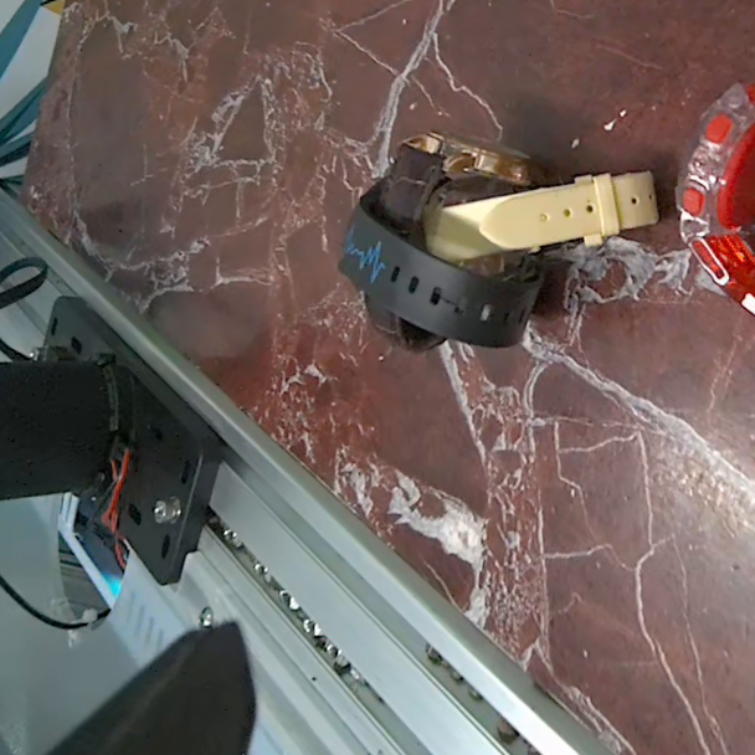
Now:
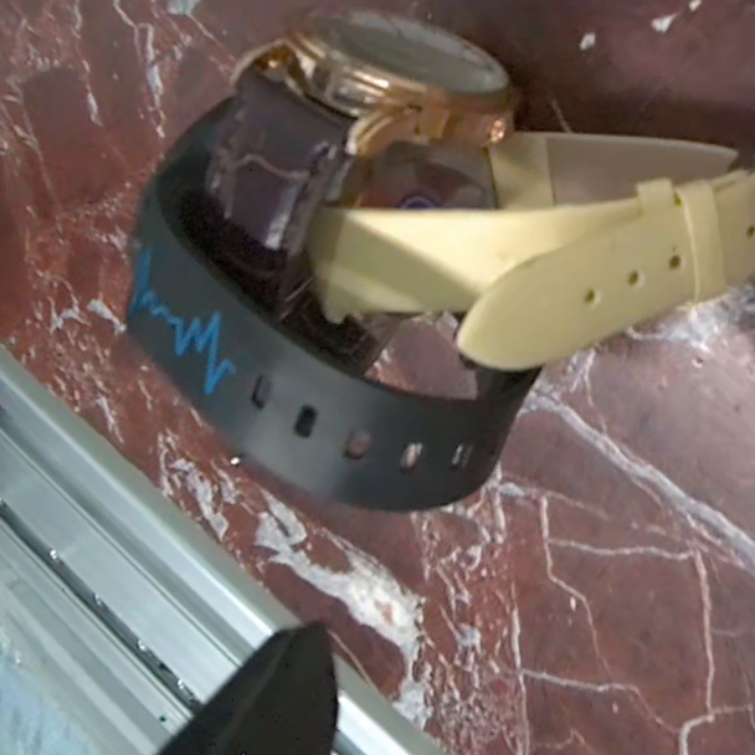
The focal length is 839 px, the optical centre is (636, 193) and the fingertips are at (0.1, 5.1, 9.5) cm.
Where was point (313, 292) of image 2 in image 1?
[425, 244]
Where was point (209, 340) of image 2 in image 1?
[375, 256]
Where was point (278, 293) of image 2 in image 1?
[407, 238]
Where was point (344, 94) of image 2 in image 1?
[445, 151]
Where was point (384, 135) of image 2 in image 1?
[462, 166]
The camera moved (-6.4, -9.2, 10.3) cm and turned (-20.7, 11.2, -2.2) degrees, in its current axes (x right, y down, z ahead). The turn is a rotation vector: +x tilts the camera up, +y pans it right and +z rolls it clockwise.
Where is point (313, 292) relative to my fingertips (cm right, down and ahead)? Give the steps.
Same point in image 1: (425, 244)
Lens distortion: small
Corrected for the turn = (425, 244) rotated by (20.7, -11.2, 2.2) degrees = (226, -89)
Disparity in y = -89 − 292 = -381 px
Pixels from centre = -89 − 193 = -282 px
Depth = (focal length × move down − pixels from centre × move ahead) / disparity = (839 × (-9.2) − (-282) × 10.3) / (-381) = (-7718.8 − (-2904.6)) / (-381) = -4814.2 / (-381) = 12.6 cm
Right of the camera = (x − centre x) × depth / focal length = (313 − 636) × 12.6 / 839 = -4.9 cm
Down from the camera = (y − centre y) × depth / focal length = (292 − 193) × 12.6 / 839 = 1.5 cm
Offset = (right, down, depth) − fingertips = (-4.9, 1.5, 12.6) − (0.1, 5.1, 9.5) = (-5.0, -3.6, 3.1) cm
Between the fingers? no
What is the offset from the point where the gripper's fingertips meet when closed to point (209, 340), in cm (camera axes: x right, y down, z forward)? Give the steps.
Same point in image 1: (375, 256)
Lens distortion: small
Corrected for the turn = (375, 256) rotated by (20.7, -11.2, 2.2) degrees = (166, -79)
Disparity in y = -79 − 340 = -419 px
Pixels from centre = -79 − 193 = -272 px
Depth = (focal length × move down − pixels from centre × move ahead) / disparity = (839 × (-9.2) − (-272) × 10.3) / (-419) = (-7718.8 − (-2801.6)) / (-419) = -4917.2 / (-419) = 11.7 cm
Right of the camera ≈ -6.0 cm
Down from the camera ≈ 1.9 cm
Offset = (right, down, depth) − fingertips = (-6.0, 1.9, 11.7) − (0.1, 5.1, 9.5) = (-6.1, -3.2, 2.2) cm
Between the fingers? no
